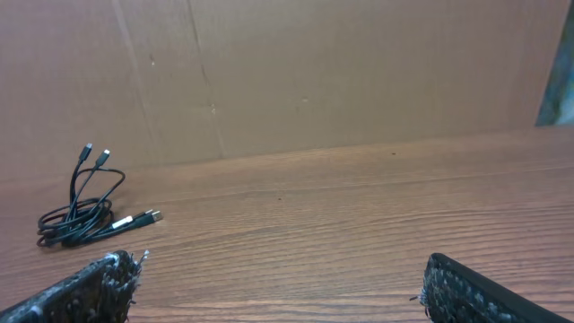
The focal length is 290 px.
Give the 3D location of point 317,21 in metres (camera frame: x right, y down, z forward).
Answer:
(0.059, -0.252, 0.526)

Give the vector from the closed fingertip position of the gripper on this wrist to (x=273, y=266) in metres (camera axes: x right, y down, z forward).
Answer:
(-0.013, 0.090, 0.248)

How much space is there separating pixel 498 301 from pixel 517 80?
2.138ft

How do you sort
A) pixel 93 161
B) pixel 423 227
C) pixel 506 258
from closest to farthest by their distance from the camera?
pixel 506 258
pixel 423 227
pixel 93 161

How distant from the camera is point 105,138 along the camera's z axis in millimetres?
640

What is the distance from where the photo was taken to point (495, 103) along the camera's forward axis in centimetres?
57.0

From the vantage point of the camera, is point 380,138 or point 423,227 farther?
point 380,138

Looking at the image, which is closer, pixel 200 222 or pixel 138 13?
pixel 200 222

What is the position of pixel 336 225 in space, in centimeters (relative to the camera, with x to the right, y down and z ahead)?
(7.1, 8.9, 39.4)

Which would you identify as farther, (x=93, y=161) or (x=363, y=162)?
(x=93, y=161)

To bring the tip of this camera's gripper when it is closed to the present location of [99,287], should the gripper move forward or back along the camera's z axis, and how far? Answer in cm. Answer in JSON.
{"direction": "back", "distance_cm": 2.1}

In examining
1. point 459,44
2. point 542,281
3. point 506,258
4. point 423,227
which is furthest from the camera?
point 459,44

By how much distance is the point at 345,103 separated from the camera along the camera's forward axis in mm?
584

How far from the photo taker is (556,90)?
55.2 cm

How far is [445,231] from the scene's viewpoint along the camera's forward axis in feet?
1.165

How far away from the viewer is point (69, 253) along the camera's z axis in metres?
0.412

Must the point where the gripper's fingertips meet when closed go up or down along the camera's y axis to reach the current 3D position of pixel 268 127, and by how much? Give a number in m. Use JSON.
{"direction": "up", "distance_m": 0.102}

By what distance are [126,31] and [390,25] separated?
1.620ft

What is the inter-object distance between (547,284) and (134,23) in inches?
27.74

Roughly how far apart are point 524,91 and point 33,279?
859 millimetres

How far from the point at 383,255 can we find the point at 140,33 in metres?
0.565

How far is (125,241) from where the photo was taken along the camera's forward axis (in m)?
0.419

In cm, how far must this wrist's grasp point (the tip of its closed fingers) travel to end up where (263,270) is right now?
26.1

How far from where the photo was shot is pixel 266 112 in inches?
23.60

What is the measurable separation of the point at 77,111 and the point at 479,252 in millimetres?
752

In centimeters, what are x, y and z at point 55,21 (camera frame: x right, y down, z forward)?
(-43.6, -26.2, 54.8)

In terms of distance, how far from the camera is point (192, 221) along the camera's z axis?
446mm
